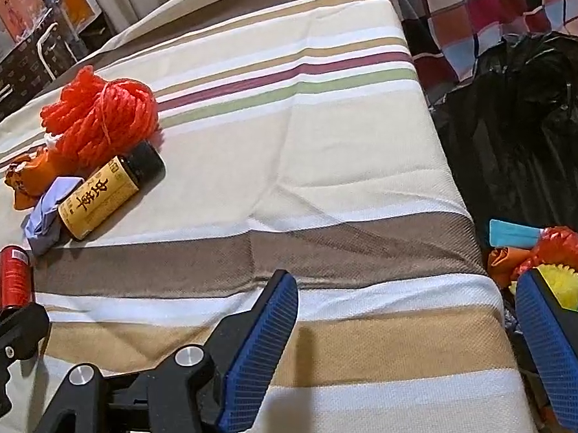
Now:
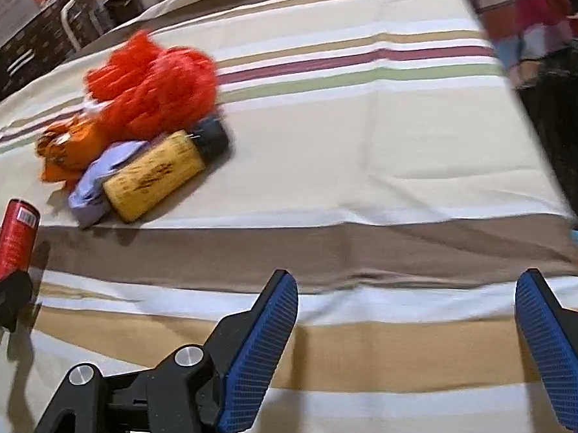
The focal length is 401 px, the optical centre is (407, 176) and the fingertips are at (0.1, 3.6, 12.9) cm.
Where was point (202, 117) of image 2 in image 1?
[139, 143]
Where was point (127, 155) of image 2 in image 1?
[76, 182]
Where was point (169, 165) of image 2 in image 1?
[104, 187]
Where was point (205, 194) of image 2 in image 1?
[139, 212]
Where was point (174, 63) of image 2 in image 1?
[114, 94]
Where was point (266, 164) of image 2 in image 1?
[191, 182]
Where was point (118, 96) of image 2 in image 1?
[69, 128]
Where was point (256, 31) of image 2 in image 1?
[196, 57]
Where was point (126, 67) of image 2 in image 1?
[75, 101]
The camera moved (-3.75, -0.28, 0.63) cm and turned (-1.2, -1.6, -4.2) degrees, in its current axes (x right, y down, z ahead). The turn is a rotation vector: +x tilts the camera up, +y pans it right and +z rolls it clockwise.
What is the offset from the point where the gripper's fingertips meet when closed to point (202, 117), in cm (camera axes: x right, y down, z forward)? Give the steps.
Same point in image 1: (139, 143)
Lens distortion: too large to triangulate
Depth ~ 19.9 cm
Right of the camera ~ -11.3 cm
Down from the camera ~ -3.2 cm
From the fingertips = (right, down, depth) - fingertips = (-11.3, -3.2, 19.9) - (0.1, 3.6, 12.9) = (-11.4, -6.8, 7.0) cm
Between the fingers? no
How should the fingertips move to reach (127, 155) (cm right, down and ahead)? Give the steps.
Same point in image 1: (76, 182)
Lens distortion: too large to triangulate
Depth ~ 17.0 cm
Right of the camera ~ -14.5 cm
Down from the camera ~ -1.1 cm
From the fingertips = (right, down, depth) - fingertips = (-14.5, -1.1, 17.0) - (0.1, 3.6, 12.9) = (-14.6, -4.7, 4.1) cm
Between the fingers? no
